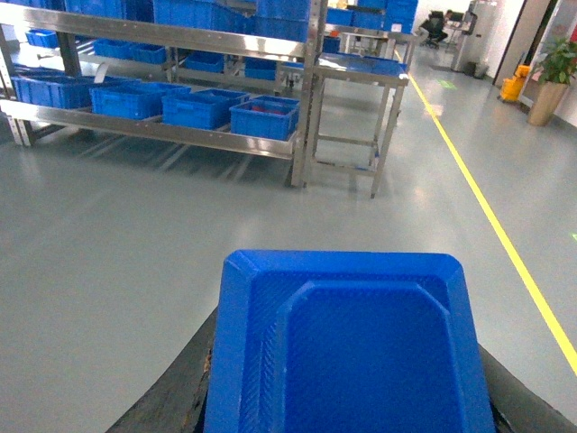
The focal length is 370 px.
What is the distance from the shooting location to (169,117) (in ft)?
7.227

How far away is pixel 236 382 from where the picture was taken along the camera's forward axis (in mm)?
61

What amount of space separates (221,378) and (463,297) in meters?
0.049

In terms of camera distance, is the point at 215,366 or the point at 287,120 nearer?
the point at 215,366

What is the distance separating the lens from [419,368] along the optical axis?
0.063m

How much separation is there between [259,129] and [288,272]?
2.147m

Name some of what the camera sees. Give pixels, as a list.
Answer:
- bottom shelf (179, 133)

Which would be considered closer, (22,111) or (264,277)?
(264,277)

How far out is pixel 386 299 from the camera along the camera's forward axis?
2.57 inches

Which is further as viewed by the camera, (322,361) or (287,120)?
(287,120)

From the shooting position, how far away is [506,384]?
0.224ft

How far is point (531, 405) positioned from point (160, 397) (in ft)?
0.213

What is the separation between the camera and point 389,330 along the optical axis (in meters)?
0.064

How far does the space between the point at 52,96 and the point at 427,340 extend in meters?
2.715

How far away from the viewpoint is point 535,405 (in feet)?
0.215

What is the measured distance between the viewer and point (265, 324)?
6.3 cm

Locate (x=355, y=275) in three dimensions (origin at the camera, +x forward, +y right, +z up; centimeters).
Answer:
(6.6, 1.1, -0.9)

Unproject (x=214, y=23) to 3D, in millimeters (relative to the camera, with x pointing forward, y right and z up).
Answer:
(1931, -440, 1080)
